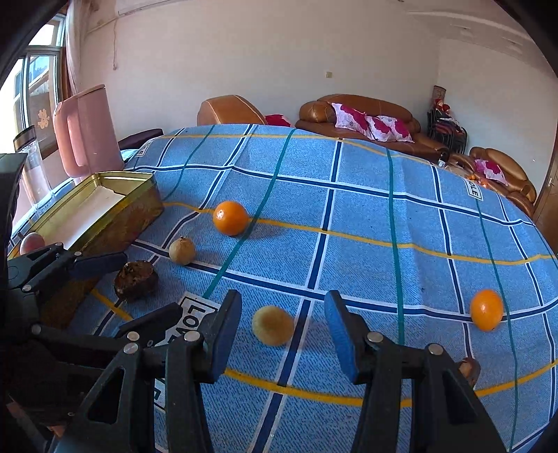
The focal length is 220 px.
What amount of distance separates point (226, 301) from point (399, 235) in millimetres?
196

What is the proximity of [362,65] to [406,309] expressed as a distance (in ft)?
10.64

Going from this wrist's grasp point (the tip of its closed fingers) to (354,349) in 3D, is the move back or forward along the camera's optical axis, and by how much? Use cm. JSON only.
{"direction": "back", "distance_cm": 6.0}

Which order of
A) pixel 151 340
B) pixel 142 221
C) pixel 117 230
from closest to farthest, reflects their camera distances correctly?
pixel 151 340 → pixel 117 230 → pixel 142 221

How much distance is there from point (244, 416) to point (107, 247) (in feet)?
0.66

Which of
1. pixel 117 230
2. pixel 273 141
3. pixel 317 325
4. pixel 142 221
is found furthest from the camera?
pixel 273 141

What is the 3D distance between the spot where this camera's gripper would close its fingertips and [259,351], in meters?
0.04

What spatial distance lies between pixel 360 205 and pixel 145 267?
240 millimetres

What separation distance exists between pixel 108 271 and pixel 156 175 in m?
0.24

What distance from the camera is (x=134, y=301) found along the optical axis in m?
0.15

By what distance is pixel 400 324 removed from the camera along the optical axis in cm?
13.9

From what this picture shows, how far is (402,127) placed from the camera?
2.21 meters

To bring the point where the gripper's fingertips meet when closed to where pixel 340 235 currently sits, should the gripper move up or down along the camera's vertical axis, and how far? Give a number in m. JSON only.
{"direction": "up", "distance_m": 0.041}

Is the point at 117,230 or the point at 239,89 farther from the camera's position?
the point at 239,89

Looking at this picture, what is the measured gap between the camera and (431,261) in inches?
7.34

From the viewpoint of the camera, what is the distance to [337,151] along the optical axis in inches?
10.69

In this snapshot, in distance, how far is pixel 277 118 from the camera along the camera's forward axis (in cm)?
174.5

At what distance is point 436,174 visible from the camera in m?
0.25

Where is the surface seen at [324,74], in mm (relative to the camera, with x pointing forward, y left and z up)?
(2047, -541, 2071)

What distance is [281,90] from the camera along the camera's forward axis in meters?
2.06

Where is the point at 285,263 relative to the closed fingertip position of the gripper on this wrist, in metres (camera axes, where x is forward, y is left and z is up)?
(0.060, -0.003, 0.016)

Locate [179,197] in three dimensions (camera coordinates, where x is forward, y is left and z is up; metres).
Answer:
(0.275, 0.144, 0.060)

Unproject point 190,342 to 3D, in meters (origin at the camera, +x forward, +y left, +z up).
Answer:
(0.069, 0.035, -0.039)

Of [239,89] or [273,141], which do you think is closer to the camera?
[273,141]

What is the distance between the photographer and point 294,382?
0.371 feet

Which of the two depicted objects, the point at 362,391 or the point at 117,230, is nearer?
the point at 362,391

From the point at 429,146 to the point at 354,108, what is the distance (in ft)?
3.99
